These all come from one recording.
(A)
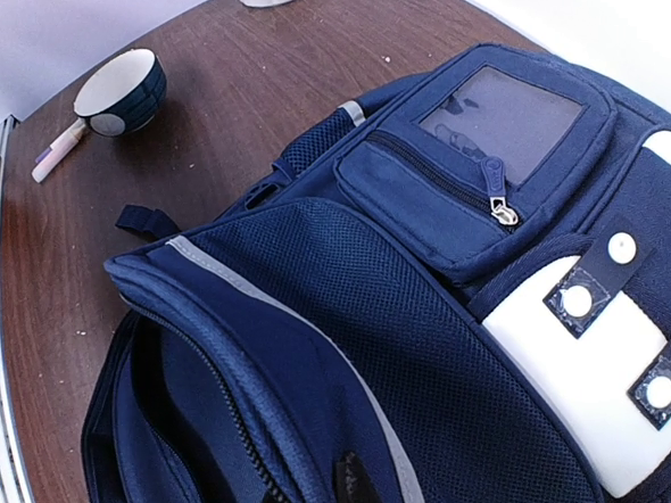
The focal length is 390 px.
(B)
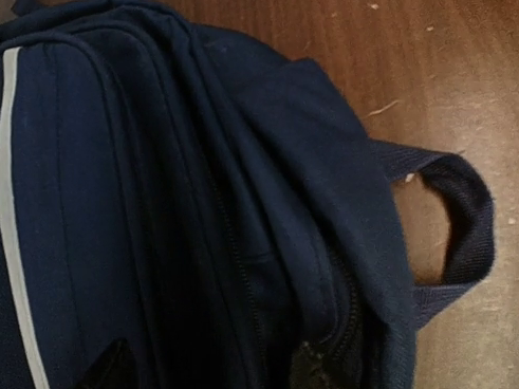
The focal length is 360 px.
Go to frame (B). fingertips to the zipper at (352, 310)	Right by 0.04 m, up by 0.02 m and forward by 0.00 m.
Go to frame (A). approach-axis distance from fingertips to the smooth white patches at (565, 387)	0.03 m.
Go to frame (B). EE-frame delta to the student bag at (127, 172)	Left by 0.03 m, up by 0.04 m and forward by 0.04 m.
